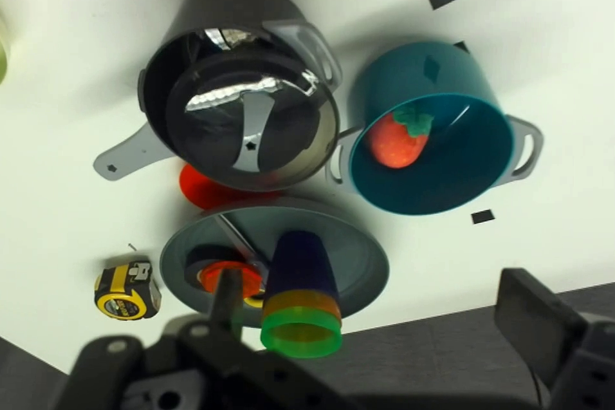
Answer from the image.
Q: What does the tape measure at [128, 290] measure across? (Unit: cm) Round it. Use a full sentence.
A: The real-world width of the tape measure at [128, 290] is close to 7 centimeters.
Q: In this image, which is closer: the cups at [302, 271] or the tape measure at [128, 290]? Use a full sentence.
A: Between the cups at [302, 271] and the tape measure at [128, 290], the lens is nearest to the cups.
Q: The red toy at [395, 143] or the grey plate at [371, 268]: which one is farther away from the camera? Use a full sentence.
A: Checking the red toy at [395, 143] against the grey plate at [371, 268], the farther from the camera turns out to be the grey plate.
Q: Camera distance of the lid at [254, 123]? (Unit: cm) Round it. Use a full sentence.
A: The camera is separated from the lid at [254, 123] by 30 centimeters.
